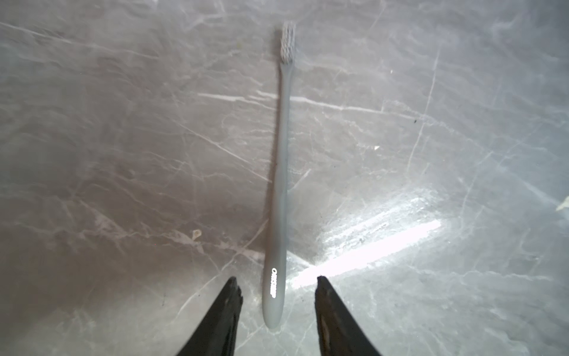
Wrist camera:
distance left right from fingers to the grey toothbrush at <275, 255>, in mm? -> left: 2 millimetres
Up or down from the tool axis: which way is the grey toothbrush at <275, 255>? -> down
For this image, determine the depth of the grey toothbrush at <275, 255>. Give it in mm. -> ~139 millimetres
